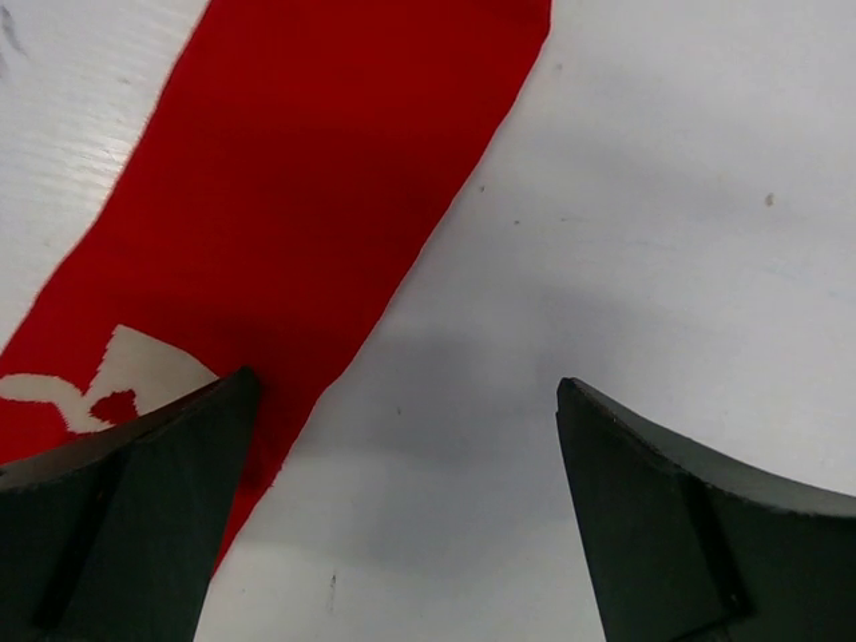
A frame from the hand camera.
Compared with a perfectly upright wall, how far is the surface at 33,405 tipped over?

About 71°.

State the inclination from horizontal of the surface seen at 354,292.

About 10°.

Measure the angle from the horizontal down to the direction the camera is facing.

About 74°.

